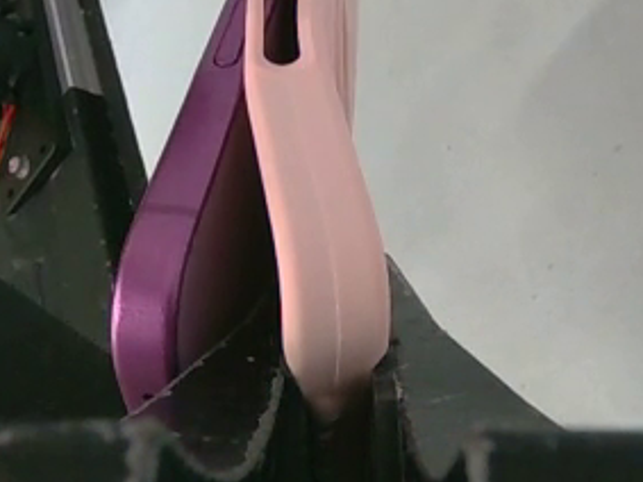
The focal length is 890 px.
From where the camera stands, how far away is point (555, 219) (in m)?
0.270

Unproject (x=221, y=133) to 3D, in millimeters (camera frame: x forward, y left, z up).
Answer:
(122, 14, 15)

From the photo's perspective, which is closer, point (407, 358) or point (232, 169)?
point (407, 358)

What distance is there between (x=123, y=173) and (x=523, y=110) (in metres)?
0.266

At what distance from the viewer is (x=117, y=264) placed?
17.89 inches

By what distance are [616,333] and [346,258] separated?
17.4 cm

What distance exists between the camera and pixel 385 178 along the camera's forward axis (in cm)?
32.7

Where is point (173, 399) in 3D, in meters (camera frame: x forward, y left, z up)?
(0.086, 0.014, -0.015)

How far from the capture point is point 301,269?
96mm

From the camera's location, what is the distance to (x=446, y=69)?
314mm

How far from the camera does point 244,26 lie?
0.448ft

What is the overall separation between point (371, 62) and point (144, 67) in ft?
0.572

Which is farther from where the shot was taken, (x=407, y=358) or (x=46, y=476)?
(x=407, y=358)

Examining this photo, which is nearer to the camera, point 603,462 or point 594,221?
point 603,462

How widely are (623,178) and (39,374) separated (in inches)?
6.65

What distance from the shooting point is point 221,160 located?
0.120 meters

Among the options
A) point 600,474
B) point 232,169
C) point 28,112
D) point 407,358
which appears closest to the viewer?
point 600,474

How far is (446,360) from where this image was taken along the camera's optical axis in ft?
0.315

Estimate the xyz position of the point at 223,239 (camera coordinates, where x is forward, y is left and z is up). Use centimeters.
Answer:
(12.0, 1.3, 0.0)

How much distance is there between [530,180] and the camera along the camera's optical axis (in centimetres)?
27.9

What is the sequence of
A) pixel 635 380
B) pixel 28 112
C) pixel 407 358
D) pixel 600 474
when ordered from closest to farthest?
1. pixel 600 474
2. pixel 407 358
3. pixel 635 380
4. pixel 28 112

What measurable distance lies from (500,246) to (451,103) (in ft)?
0.188

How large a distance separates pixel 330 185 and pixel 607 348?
172mm
